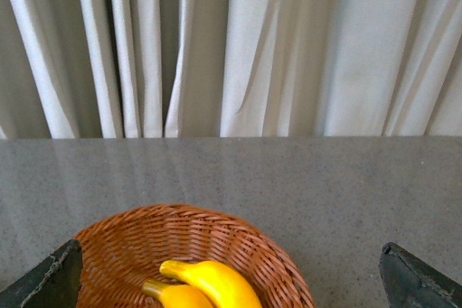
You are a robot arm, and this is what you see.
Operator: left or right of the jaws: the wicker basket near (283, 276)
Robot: The answer is right.
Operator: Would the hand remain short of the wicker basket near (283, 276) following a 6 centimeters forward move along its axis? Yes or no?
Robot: yes
